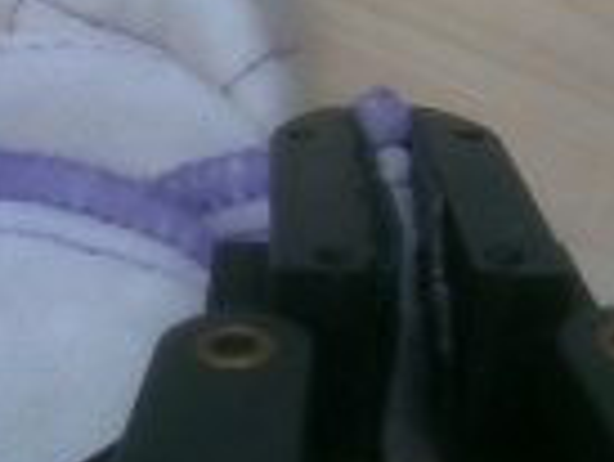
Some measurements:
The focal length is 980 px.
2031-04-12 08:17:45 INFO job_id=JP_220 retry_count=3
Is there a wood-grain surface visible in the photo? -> Yes, a light wood-grain surface is visible.
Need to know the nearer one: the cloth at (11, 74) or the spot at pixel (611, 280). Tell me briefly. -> I'd say the cloth at (11, 74).
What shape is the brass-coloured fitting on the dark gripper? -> A round ring
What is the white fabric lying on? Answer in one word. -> Table
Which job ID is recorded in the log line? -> The job ID recorded is JP_220.
